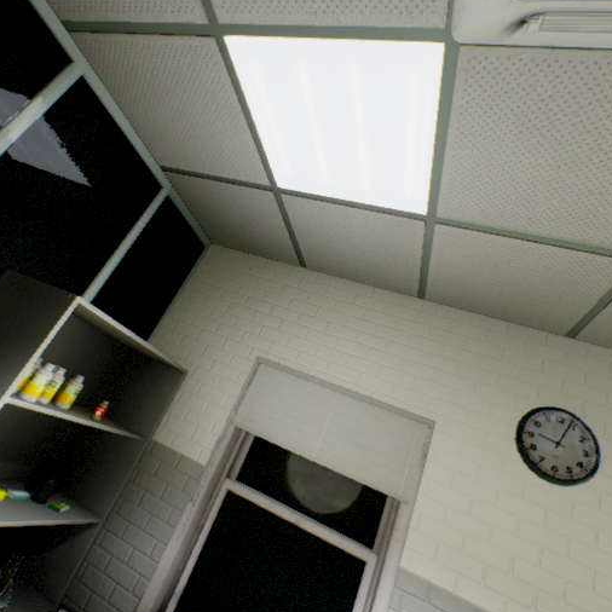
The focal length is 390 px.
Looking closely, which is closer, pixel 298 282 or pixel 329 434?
pixel 329 434

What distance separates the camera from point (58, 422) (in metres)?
2.66

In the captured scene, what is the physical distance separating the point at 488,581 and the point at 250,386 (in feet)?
5.93

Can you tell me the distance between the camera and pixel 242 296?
336 cm

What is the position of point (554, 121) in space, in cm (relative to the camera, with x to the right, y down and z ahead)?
(93, -70, 140)

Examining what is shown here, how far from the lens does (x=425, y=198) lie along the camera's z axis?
2023 mm

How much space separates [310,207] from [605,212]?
1555mm

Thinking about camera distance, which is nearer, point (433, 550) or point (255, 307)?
point (433, 550)

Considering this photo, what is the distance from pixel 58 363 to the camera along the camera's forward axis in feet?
8.26

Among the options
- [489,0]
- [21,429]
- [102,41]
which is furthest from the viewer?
[21,429]

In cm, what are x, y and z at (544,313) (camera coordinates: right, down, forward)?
(156, 4, 253)

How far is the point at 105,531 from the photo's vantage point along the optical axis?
2.74 meters

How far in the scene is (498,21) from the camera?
113 centimetres

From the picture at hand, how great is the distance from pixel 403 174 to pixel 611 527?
2.24 meters

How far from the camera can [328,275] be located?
329cm

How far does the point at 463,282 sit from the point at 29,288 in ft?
8.32

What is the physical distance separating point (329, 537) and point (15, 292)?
7.57 feet

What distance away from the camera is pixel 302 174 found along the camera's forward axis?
7.36 ft

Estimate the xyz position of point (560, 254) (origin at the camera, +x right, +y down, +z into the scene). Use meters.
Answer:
(1.33, -0.27, 2.00)

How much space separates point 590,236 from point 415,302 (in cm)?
134

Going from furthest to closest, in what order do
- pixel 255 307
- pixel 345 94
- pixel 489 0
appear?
pixel 255 307 > pixel 345 94 > pixel 489 0

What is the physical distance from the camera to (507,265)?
224 cm

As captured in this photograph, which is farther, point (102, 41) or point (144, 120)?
point (144, 120)
